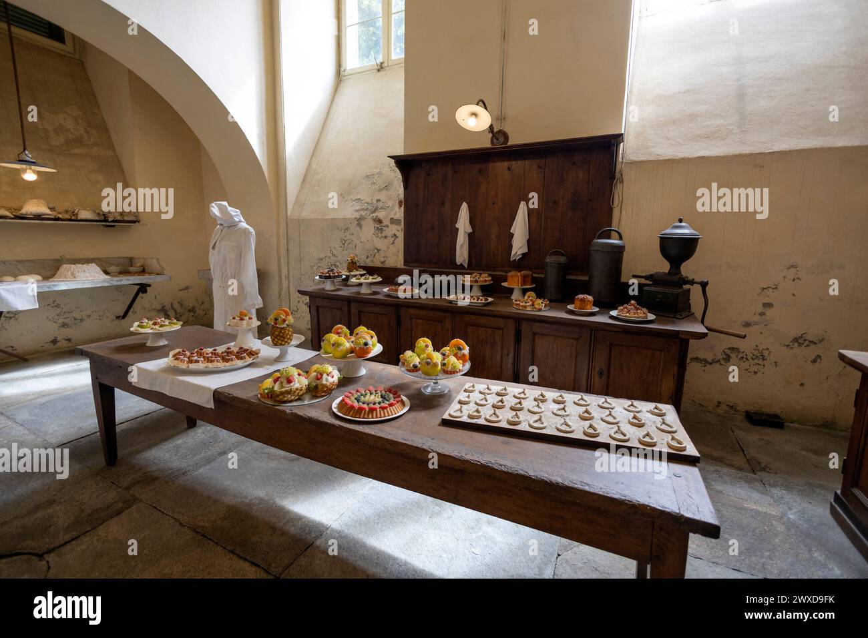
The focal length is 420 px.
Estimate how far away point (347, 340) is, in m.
2.38
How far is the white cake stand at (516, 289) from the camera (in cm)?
443.4
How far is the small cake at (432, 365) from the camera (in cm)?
211.3
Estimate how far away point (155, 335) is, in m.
3.11
